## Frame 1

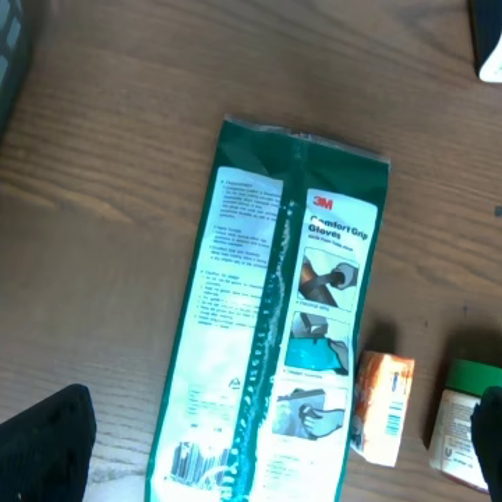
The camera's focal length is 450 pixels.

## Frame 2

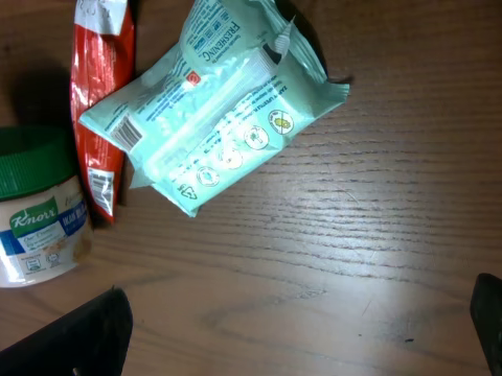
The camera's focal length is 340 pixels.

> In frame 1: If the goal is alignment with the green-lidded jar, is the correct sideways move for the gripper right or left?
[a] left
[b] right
b
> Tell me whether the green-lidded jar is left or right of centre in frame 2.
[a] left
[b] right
a
